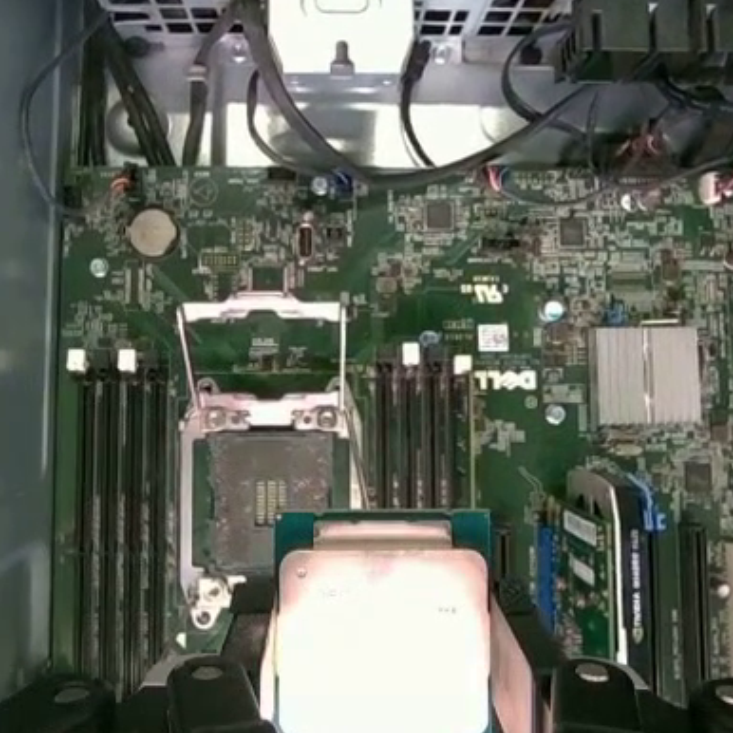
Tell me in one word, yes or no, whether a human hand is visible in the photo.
No
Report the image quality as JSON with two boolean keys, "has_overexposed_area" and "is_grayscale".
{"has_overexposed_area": true, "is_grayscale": false}
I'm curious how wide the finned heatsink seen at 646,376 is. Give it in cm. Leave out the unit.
4.5
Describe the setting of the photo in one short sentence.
It is the inside of an open computer case with a green circuit board and cables.
